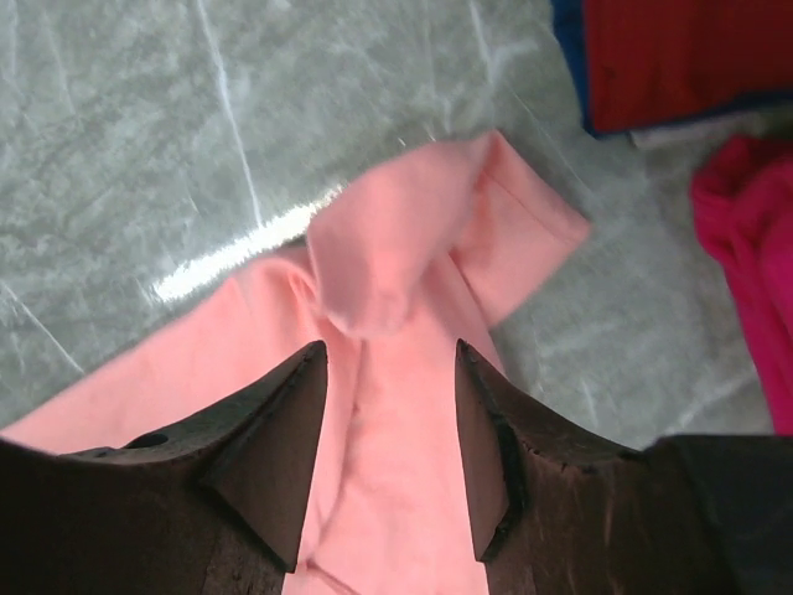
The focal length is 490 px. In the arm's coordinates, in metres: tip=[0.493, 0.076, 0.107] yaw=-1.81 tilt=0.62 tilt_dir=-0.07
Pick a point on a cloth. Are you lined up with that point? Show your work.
Cloth: pixel (436, 242)
Where the gripper would land, going straight down: (417, 290)
Offset right in the picture ≈ 0.009 m
Offset up in the picture ≈ 0.023 m
Picture right, in the arm's axes = (cos(yaw), sin(yaw)) = (cos(-1.81), sin(-1.81)) = (-0.237, -0.972)
Picture up, in the arm's axes = (-sin(yaw), cos(yaw)) = (0.972, -0.237)
Move = offset right × picture right + offset up × picture up = 0.009 × (-0.237, -0.972) + 0.023 × (0.972, -0.237) = (0.020, -0.014) m
Goal = tip + move = (0.493, 0.076) + (0.020, -0.014) = (0.513, 0.062) m
Distance to move = √(0.020² + (-0.014)²) = 0.024 m
Lined up (within 0.02 m)? 0.024 ≥ 0.02, so no
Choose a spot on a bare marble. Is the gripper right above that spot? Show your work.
Bare marble: pixel (177, 133)
Where the gripper would land, going straight down: (417, 290)
Offset right in the picture ≈ -0.116 m
Offset up in the picture ≈ 0.071 m
Picture right, in the arm's axes = (cos(yaw), sin(yaw)) = (cos(-1.81), sin(-1.81)) = (-0.237, -0.972)
Picture up, in the arm's axes = (-sin(yaw), cos(yaw)) = (0.972, -0.237)
Move = offset right × picture right + offset up × picture up = -0.116 × (-0.237, -0.972) + 0.071 × (0.972, -0.237) = (0.097, 0.096) m
Goal = tip + move = (0.493, 0.076) + (0.097, 0.096) = (0.590, 0.172) m
Distance to move = √(0.097² + 0.096²) = 0.136 m
Lined up (within 0.02 m)? 0.136 ≥ 0.02, so no
